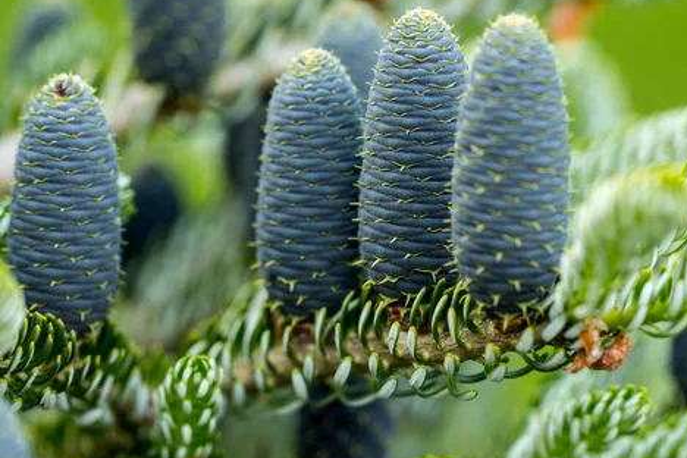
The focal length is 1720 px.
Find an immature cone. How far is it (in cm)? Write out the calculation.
Pixel: (511, 168)
Endpoints: (505, 311), (517, 15)
Size in pixels = √((517 − 505)² + (311 − 15)²) = 296 px
True size ≈ 6.0 cm
Depth = focal length × true size ÷ size in pixels = 1720 × 6.0 ÷ 296 = 34.9 cm
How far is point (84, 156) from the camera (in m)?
0.377
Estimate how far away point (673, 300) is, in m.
0.357
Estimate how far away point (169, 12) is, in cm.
47.2
